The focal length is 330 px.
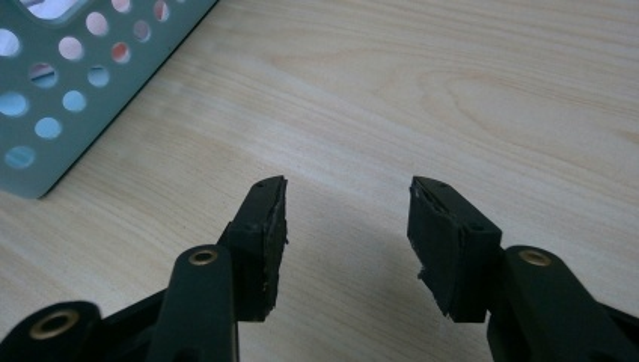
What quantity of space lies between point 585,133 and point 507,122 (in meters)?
0.030

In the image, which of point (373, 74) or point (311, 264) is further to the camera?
point (373, 74)

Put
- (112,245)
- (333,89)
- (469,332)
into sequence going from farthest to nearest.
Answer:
1. (333,89)
2. (112,245)
3. (469,332)

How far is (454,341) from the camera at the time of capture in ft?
0.351

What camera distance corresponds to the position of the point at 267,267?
7.2 centimetres

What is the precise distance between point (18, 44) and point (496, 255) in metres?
0.163

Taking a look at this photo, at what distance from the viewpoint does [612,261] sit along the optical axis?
0.112 metres

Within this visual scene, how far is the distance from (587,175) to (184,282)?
0.479 feet

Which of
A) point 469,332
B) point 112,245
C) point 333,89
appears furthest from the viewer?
point 333,89

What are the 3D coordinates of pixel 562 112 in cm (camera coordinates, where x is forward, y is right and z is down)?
(13.9, 10.4, -2.9)

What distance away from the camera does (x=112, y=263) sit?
0.130 meters

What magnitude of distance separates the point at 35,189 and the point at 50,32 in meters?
0.065

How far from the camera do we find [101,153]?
155 millimetres

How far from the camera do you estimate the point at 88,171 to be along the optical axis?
15.1cm

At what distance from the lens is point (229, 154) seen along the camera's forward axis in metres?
0.147

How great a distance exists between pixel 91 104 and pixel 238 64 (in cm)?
7.1

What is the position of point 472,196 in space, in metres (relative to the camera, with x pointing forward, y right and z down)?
(0.128, 0.060, 0.006)

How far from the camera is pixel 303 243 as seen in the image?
0.126 metres

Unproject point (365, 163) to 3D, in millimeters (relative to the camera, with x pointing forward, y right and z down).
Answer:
(138, 20, -7)

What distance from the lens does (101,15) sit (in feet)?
0.443

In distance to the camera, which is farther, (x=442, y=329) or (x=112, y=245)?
(x=112, y=245)

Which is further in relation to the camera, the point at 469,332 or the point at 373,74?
the point at 373,74

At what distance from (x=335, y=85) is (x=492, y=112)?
71 millimetres
